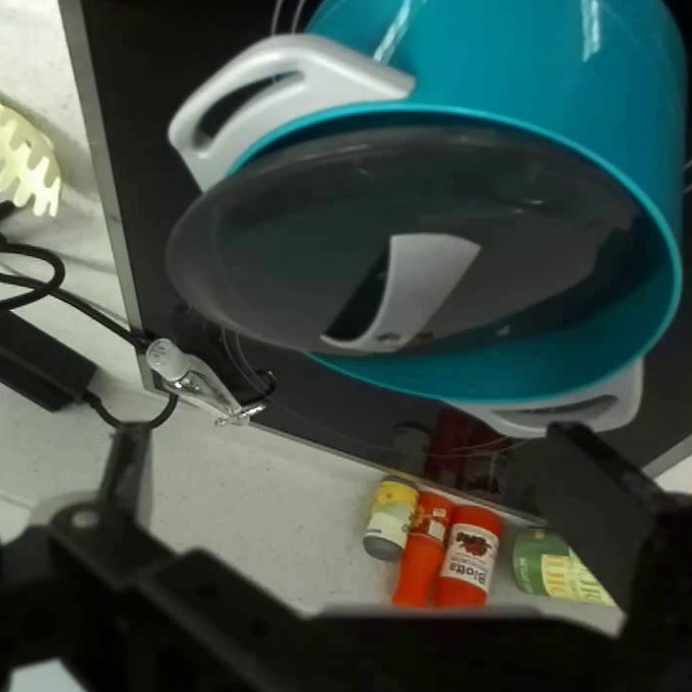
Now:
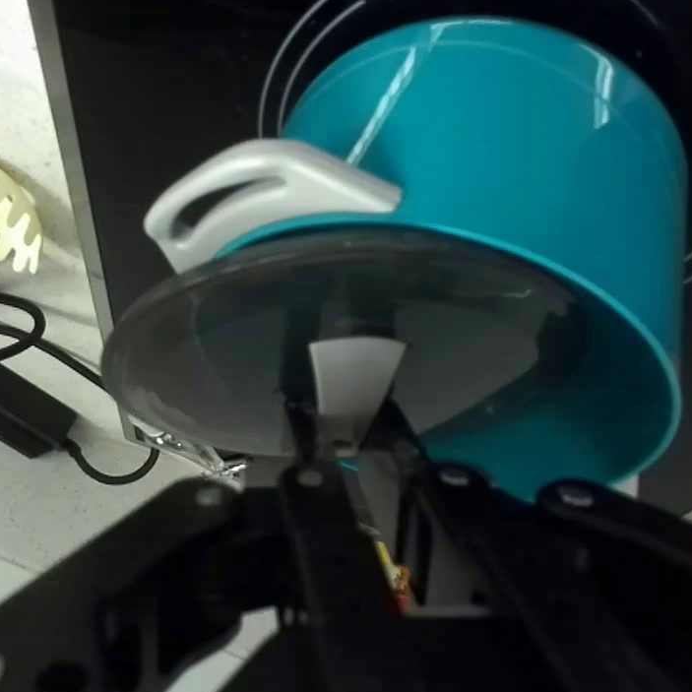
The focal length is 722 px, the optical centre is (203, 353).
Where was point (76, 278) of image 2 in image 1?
[94, 224]
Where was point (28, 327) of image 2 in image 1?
[47, 277]
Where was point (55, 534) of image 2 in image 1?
[79, 484]
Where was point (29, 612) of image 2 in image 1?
on the gripper
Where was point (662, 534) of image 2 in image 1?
on the gripper
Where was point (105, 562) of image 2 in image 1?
on the gripper
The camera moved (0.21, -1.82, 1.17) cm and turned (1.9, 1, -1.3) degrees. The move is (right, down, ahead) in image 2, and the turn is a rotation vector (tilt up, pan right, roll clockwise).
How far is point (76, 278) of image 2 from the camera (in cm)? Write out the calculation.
Same point in image 1: (94, 224)
Lens distortion: small
Corrected for the turn = (94, 224) rotated by (-1.9, -1, 1.3) degrees = (84, 246)
Shift in y = 246 - 278 = -32 px
Pixels from centre = 246 - 353 = -107 px
Depth = (focal length * move down - pixels from centre * move ahead) / shift = (722 * (-1.82) - (-107) * 1.17) / (-32) = (-1314.04 - (-125.19)) / (-32) = -1188.85 / (-32) = 37.2 cm
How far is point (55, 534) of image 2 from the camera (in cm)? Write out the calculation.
Same point in image 1: (79, 484)
Lens distortion: small
Corrected for the turn = (79, 484) rotated by (-1.9, -1, 1.3) degrees = (62, 506)
Shift in y = 506 - 534 = -28 px
Pixels from centre = 506 - 353 = 153 px
Depth = (focal length * move down - pixels from centre * move ahead) / shift = (722 * (-1.82) - 153 * 1.17) / (-28) = (-1314.04 - 179.01) / (-28) = -1493.05 / (-28) = 53.3 cm
